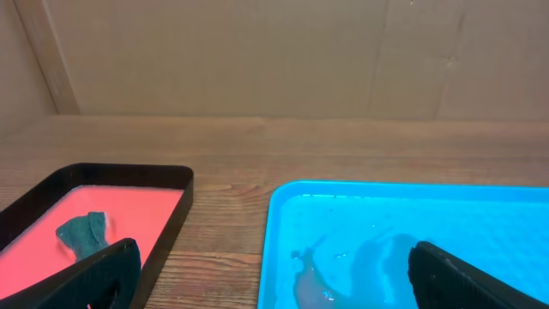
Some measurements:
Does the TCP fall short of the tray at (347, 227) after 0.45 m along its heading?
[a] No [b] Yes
a
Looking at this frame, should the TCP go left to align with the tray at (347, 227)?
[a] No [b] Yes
a
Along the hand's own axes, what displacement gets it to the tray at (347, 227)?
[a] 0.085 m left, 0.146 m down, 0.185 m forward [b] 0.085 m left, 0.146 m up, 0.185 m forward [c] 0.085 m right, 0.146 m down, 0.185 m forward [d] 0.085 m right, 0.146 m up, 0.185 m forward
c
